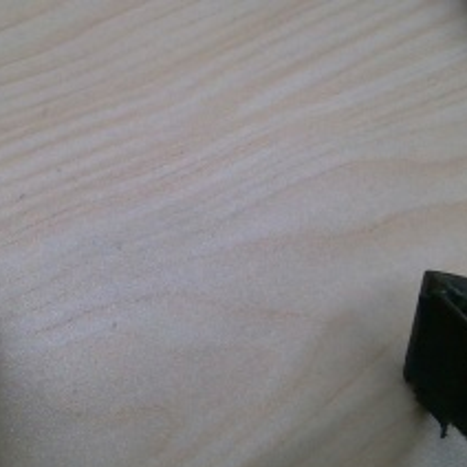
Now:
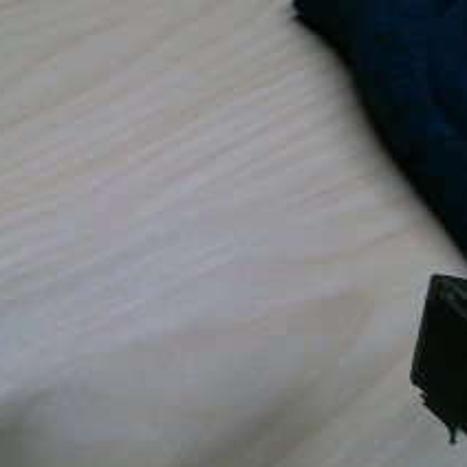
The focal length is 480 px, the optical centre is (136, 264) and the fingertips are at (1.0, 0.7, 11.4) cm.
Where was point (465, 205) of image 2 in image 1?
out of view
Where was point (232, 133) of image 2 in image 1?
[336, 32]
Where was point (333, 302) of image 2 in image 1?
[466, 208]
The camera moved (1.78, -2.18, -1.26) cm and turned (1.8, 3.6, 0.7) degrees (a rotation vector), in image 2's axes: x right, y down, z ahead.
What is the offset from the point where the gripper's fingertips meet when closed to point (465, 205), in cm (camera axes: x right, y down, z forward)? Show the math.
Match in image 1: out of view, so can't triangulate
Depth ≈ 14.2 cm
Right of the camera = (x - centre x) · depth / focal length = (465 - 136) · 14.2 / 480 = 9.7 cm
Down from the camera = (y - centre y) · depth / focal length = (205 - 264) · 14.2 / 480 = -1.7 cm
From the fingertips = (right, down, depth) - fingertips = (9.7, -1.7, 14.2) - (1.0, 0.7, 11.4) = (8.7, -2.4, 2.8) cm
Between the fingers? no
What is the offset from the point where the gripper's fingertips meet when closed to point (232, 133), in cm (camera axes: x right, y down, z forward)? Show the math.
Match in image 1: (336, 32)
Lens distortion: small
Without the rotation = (336, 32) rotated by (-1.8, -3.6, -0.7) degrees = (296, 53)
Shift in y = 53 - 133 = -80 px
Pixels from centre = 53 - 264 = -211 px
Depth = (focal length · move down - pixels from centre · move ahead) / shift = (480 · (-2.18) - (-211) · (-1.26)) / (-80) = (-1046.4 - 265.86) / (-80) = -1312.26 / (-80) = 16.4 cm
Right of the camera = (x - centre x) · depth / focal length = (232 - 136) · 16.4 / 480 = 3.3 cm
Down from the camera = (y - centre y) · depth / focal length = (133 - 264) · 16.4 / 480 = -4.5 cm
From the fingertips = (right, down, depth) - fingertips = (3.3, -4.5, 16.4) - (1.0, 0.7, 11.4) = (2.3, -5.2, 5.0) cm
Between the fingers? no
